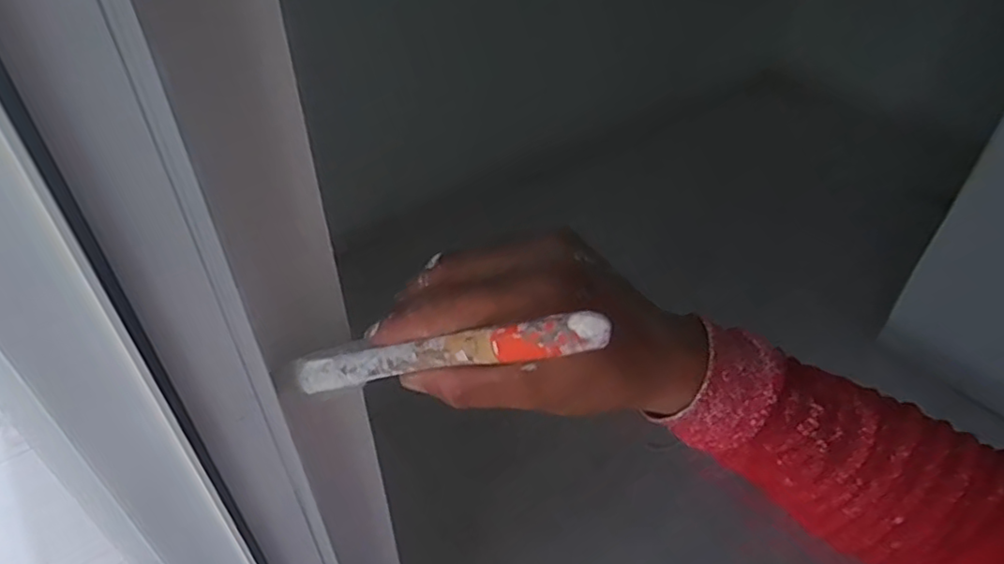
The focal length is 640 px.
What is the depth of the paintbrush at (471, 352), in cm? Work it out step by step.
Edges: (291, 373), (611, 328)
Physical span parallel to the image plane ≈ 13.1 cm
Span in pixels = √((611 − 291)² + (373 − 328)²) = 323 px
Distance from the camera = focal length × physical span / span in pixels = 640 × 13.1 / 323 = 26.0 cm
